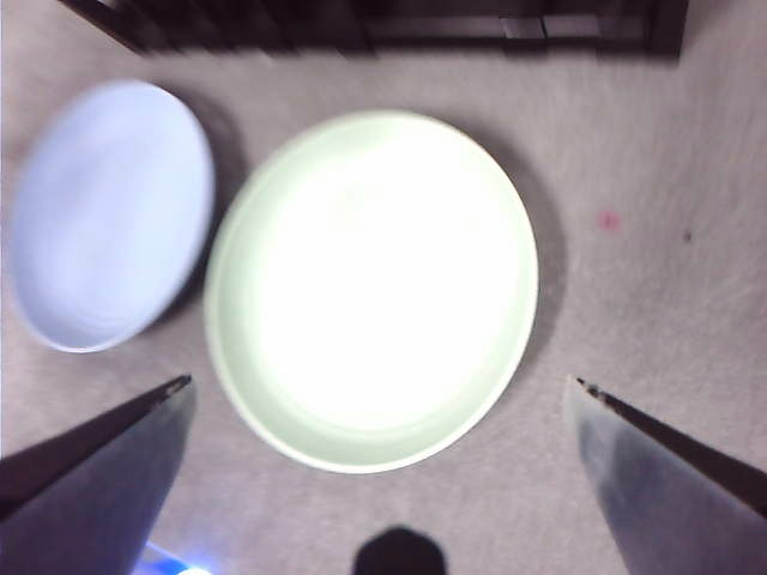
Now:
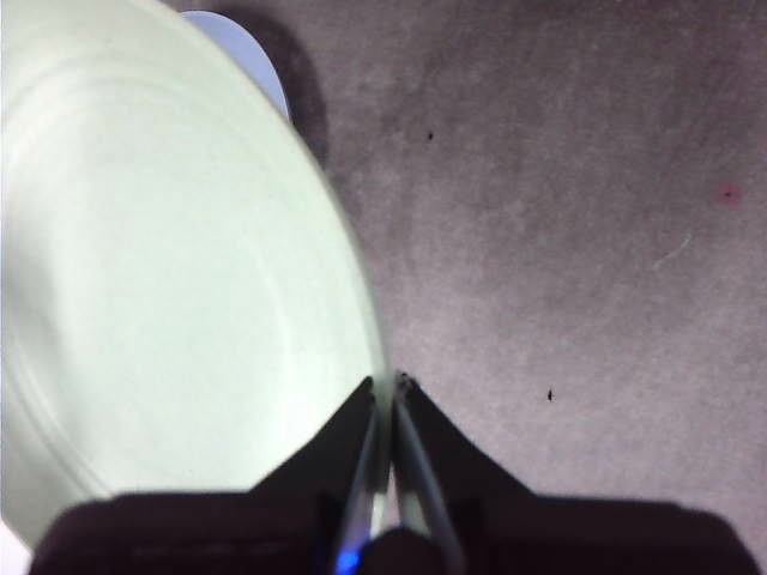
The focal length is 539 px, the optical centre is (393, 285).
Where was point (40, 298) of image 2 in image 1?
out of view
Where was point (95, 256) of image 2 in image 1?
out of view
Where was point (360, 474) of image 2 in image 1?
on the gripper
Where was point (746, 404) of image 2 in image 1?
hidden
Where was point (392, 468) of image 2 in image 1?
on the gripper
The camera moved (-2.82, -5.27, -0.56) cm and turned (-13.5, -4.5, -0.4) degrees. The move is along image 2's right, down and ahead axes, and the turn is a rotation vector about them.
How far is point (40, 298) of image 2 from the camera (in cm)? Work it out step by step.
In image 1: out of view, so can't triangulate
Depth ≈ 18.9 cm
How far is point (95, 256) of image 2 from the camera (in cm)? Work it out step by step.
In image 1: out of view, so can't triangulate
Depth ≈ 17.6 cm
